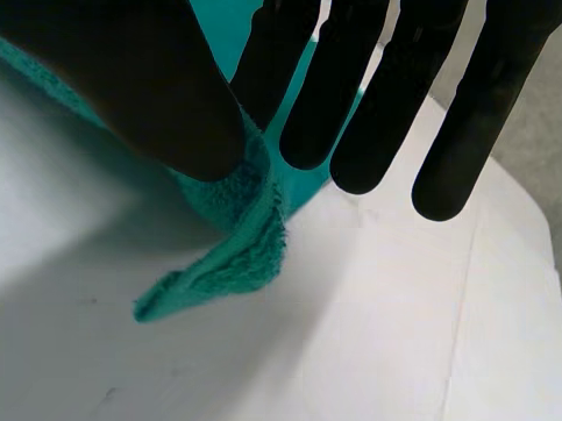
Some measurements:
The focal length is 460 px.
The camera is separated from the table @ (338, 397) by 209 mm.
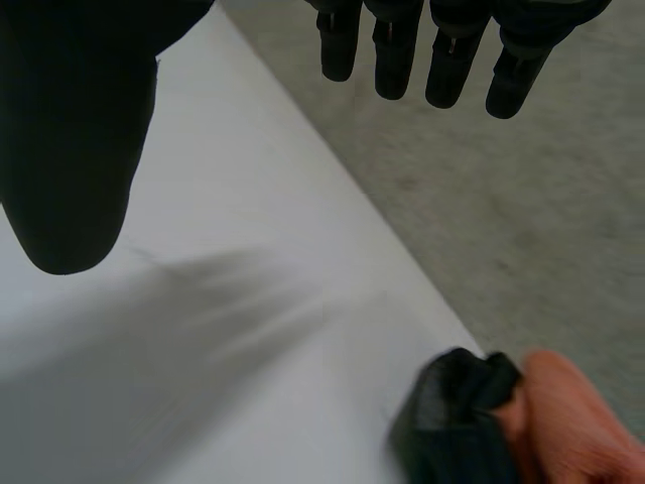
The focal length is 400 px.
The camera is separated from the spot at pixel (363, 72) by 687 mm.
